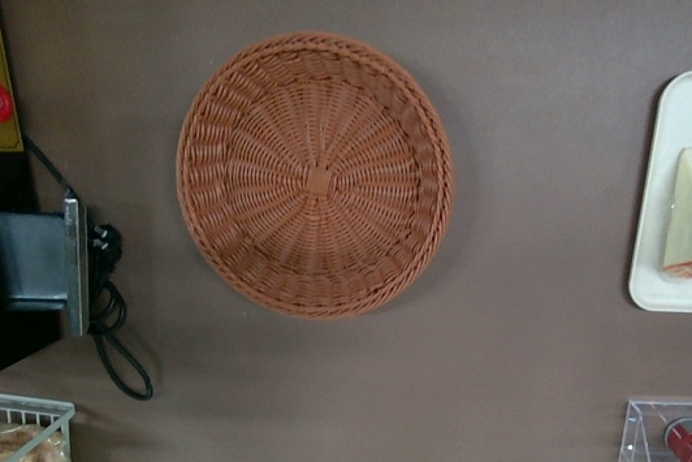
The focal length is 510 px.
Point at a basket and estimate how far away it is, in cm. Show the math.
Location: (315, 163)
Endpoints: (314, 33), (314, 316)
Apparent size = 316 − 33 = 283 px
Actual size ≈ 29.1 cm
Distance = focal length × actual size / apparent size = 510 × 29.1 / 283 = 52.4 cm
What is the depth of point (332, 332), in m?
0.635
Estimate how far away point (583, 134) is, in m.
0.558
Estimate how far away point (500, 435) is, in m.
0.666
